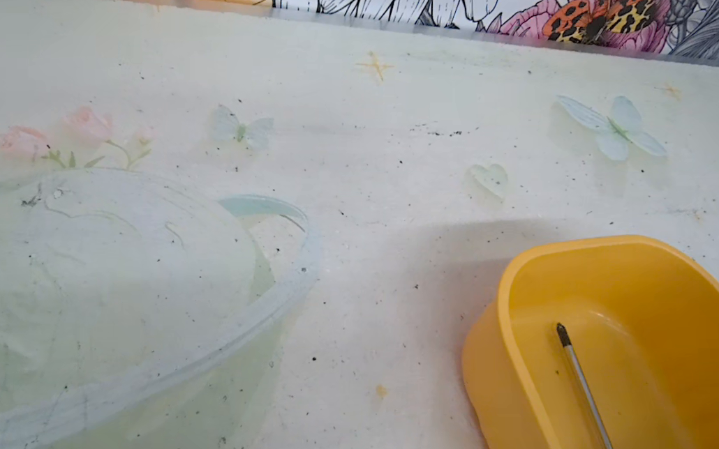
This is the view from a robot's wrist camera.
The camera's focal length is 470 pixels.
Input: In three-dimensional space, how far apart are the spot at [267, 347] and the bin located at [671, 393] in inches? Roughly is fine. Don't guess: give null if it isn't shown.
Output: 10
Input: Work out how far the spot at [524, 420] is from the camera's viewpoint. Use inches. Roughly is fine.
Output: 8
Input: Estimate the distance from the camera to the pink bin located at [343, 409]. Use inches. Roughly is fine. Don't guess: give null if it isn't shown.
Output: null
Input: is there a pale printed tabletop here
Write 1 for yes and 0 for no.
Output: 1
